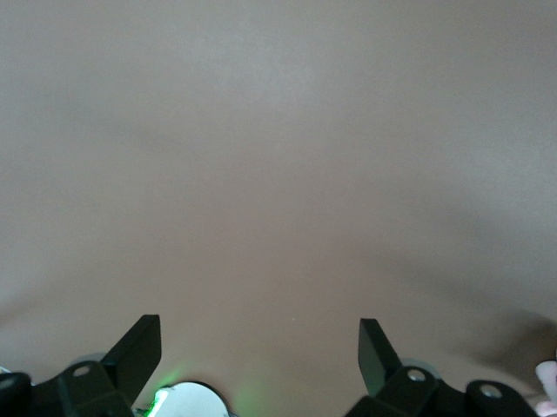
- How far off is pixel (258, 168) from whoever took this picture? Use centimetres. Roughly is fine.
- 56 centimetres
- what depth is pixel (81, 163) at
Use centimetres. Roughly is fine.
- 63 centimetres
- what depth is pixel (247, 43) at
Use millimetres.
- 519 millimetres
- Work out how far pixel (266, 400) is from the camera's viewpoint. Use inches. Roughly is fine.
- 26 inches
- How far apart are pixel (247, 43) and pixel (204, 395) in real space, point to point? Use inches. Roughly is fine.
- 26 inches
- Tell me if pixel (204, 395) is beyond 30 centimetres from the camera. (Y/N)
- Y
